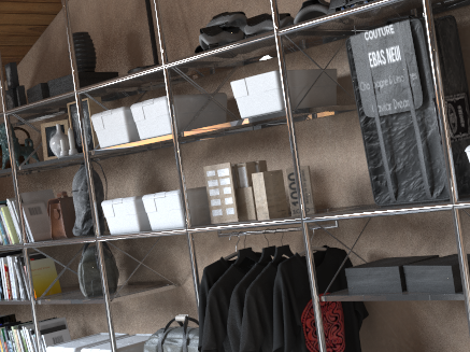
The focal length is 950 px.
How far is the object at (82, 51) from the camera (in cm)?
394.8
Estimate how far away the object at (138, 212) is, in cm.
370.2
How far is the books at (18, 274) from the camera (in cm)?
438.3
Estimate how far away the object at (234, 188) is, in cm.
333.7
